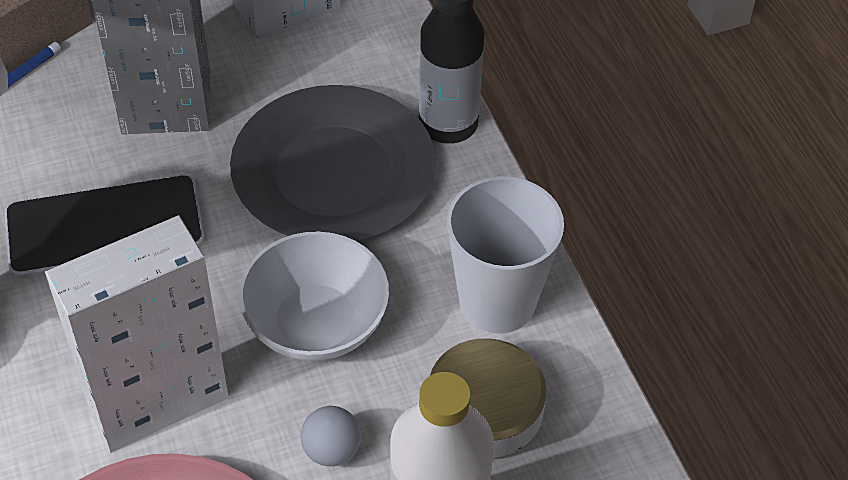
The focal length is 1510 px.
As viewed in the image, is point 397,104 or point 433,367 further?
point 397,104

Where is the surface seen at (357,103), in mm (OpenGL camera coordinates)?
(-56, 115, -1267)

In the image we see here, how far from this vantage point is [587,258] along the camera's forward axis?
227.6cm

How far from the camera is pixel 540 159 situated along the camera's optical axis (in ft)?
7.844

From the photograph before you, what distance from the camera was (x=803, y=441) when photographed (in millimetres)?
2094

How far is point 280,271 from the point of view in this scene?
115.7cm

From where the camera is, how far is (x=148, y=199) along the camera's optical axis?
120.8 centimetres

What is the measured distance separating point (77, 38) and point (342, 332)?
393 millimetres

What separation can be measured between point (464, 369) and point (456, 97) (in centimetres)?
24.4

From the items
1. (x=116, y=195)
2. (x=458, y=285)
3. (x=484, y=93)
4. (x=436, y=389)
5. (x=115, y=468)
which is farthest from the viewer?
(x=484, y=93)

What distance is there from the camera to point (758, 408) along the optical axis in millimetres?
2124

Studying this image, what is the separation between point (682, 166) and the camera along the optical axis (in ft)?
7.831

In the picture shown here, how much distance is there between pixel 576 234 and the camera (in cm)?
230.3

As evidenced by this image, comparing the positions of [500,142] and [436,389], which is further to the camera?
[500,142]

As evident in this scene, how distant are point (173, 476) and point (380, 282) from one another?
212 mm

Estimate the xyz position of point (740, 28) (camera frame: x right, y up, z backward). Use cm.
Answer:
(54.0, 36.1, -257.2)

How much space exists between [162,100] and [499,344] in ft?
1.158
